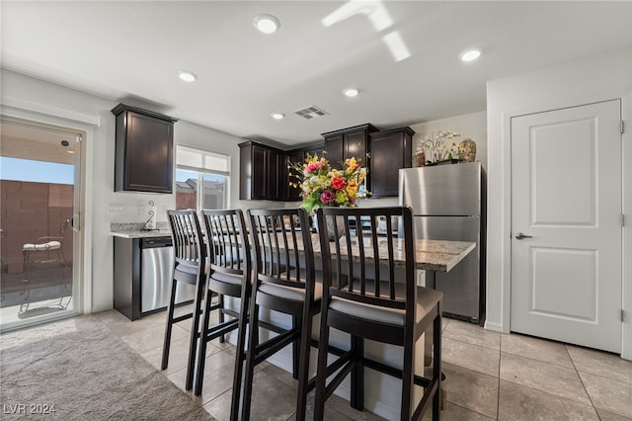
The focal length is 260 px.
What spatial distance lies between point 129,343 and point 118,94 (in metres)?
2.73

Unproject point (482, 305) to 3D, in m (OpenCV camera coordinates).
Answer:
(1.97, 1.13, 3.04)

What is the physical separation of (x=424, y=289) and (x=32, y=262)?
12.7ft

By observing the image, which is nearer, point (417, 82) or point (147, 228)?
point (417, 82)

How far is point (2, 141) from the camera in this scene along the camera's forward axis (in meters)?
2.55

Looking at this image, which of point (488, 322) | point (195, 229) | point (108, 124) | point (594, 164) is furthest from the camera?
point (108, 124)

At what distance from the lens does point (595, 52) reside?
2188 mm

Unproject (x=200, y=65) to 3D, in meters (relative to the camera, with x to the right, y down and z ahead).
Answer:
(-1.08, -1.36, 2.42)

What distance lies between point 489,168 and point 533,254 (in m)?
0.92

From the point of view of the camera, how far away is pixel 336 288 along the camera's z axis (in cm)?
119

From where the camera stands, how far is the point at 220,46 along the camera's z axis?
214 cm

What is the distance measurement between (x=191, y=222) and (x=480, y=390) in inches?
88.8

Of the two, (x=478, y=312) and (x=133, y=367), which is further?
(x=478, y=312)

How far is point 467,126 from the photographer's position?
353 centimetres

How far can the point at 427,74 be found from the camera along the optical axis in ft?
8.36

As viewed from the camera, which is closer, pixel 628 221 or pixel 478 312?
pixel 628 221

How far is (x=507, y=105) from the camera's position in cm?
258

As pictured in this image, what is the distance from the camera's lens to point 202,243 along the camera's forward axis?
1.81 m

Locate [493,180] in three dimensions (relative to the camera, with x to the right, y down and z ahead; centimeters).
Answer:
(182, -31, 263)

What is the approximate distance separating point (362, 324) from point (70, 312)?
353cm

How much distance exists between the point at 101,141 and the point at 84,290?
175 centimetres

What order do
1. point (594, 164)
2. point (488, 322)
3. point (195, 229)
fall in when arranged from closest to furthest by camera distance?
1. point (195, 229)
2. point (594, 164)
3. point (488, 322)

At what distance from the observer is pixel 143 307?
2.89m
